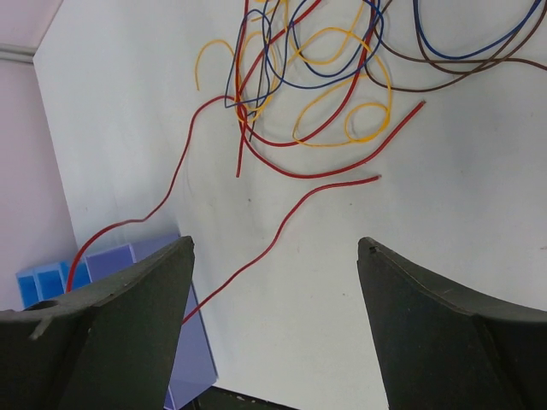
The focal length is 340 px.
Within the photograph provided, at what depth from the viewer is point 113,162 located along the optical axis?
579 millimetres

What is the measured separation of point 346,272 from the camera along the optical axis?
0.31m

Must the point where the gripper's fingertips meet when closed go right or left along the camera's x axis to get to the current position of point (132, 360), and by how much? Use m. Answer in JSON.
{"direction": "left", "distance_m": 0.037}

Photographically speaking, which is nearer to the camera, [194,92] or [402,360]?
[402,360]

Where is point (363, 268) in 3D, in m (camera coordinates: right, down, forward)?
(0.036, 0.026, 0.139)

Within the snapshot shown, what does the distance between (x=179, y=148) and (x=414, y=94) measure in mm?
307

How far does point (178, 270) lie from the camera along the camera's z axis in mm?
126

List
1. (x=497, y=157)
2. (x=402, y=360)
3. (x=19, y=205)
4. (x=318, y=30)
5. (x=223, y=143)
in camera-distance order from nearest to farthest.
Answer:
(x=402, y=360)
(x=497, y=157)
(x=318, y=30)
(x=223, y=143)
(x=19, y=205)

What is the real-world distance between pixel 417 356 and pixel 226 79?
35.4 centimetres

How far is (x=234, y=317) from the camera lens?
429 mm

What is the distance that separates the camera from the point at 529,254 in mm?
220

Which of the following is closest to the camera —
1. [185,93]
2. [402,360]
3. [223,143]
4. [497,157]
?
[402,360]

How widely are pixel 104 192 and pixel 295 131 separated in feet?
1.48

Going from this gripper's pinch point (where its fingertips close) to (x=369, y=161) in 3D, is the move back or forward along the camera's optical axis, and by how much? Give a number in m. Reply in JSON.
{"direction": "forward", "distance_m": 0.132}

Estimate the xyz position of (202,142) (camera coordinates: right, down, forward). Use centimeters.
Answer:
(-9.4, -8.1, 41.8)

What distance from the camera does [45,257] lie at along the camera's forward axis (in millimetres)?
746

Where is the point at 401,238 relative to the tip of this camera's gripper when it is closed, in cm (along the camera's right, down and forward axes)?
(10.3, 0.9, 12.5)

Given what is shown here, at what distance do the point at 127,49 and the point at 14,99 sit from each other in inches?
17.87

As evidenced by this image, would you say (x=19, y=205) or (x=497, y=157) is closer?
(x=497, y=157)

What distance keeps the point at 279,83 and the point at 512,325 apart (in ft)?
1.02

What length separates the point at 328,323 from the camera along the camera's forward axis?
335 mm

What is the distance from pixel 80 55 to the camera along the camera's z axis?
600 millimetres

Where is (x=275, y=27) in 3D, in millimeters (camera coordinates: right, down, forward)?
(-2, -174, 321)

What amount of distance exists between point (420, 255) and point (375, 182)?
0.227 feet

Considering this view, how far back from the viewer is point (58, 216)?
77.6 centimetres

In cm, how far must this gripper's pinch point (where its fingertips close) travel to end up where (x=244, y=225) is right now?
24.6

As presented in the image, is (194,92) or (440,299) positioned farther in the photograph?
(194,92)
